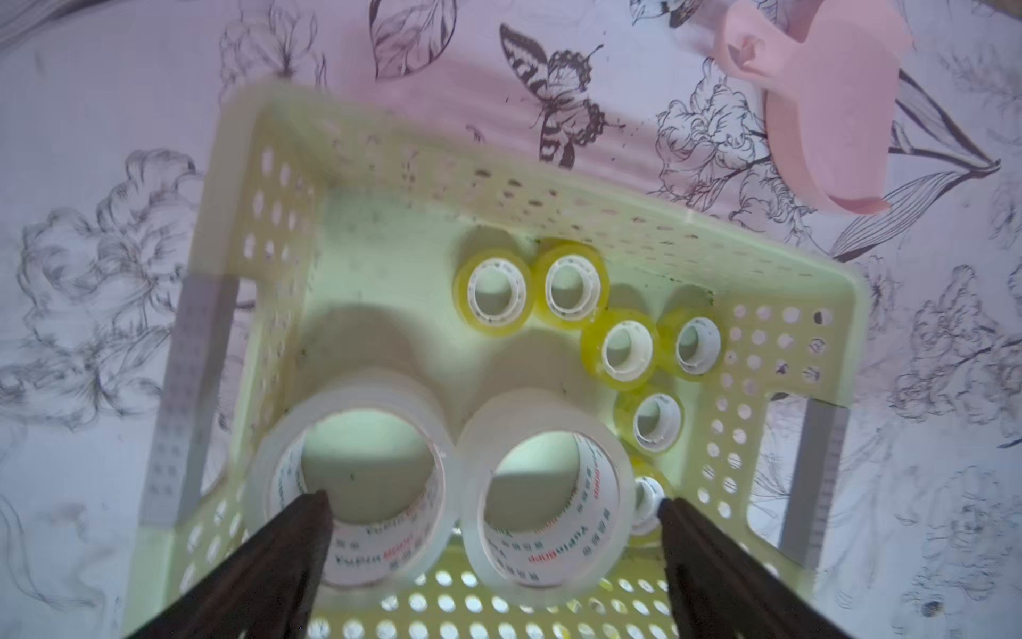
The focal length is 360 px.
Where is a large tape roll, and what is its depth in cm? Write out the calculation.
Pixel: (541, 566)
Opposite edges: (462, 500), (634, 492)
Apparent span = √((634 − 462)² + (500 − 492)²) = 172 px
Physical span ≈ 9.4 cm
Depth = focal length × physical span / apparent span = 360 × 9.4 / 172 = 19.7 cm
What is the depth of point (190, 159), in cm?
18.3
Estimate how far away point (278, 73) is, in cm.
19.0
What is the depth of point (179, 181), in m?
0.182
